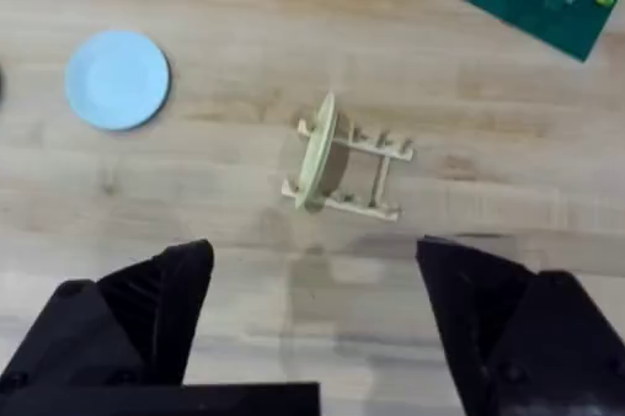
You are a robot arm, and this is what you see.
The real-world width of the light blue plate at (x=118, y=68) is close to 11.6 cm.
